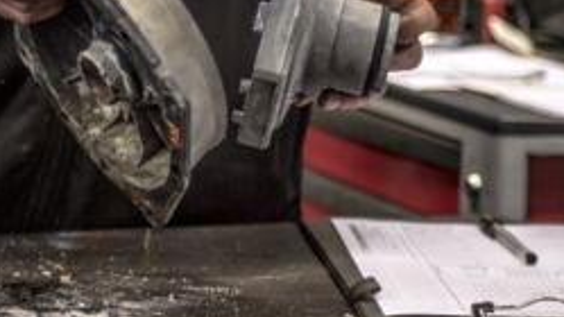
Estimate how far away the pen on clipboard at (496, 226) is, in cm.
147.2
